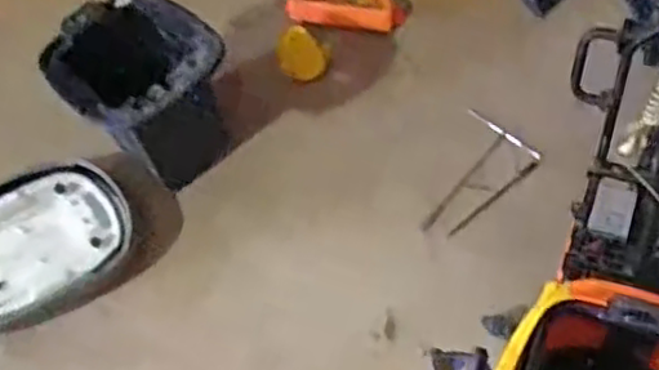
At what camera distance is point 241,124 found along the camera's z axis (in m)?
1.714

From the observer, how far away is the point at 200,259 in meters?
1.551

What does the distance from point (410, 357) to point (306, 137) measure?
1.649 ft

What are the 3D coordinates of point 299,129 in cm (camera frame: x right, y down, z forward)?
(-5.4, -11.1, 164.7)

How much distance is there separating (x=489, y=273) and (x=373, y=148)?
1.172ft

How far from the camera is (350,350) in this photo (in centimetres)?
146.9

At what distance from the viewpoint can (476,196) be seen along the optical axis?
1.551m

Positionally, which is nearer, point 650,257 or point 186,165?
point 650,257

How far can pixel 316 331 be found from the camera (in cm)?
149.4

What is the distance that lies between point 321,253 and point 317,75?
395mm

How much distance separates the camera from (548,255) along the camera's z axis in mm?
1424

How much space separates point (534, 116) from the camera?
154.8 centimetres

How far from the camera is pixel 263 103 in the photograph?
5.650ft

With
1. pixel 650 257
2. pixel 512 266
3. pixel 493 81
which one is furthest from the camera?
pixel 493 81

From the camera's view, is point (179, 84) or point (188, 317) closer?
point (179, 84)

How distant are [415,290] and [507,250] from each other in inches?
7.46

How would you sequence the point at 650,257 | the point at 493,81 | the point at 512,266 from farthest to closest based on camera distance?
the point at 493,81 > the point at 512,266 > the point at 650,257

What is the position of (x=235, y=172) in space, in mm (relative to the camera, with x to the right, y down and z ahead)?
(-176, -23, 1597)

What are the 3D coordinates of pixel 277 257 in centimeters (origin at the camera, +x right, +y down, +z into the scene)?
(-9.3, 14.0, 156.1)

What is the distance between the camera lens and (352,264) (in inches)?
60.96

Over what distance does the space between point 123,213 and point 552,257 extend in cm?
79.0

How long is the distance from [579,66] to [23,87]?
4.209 ft
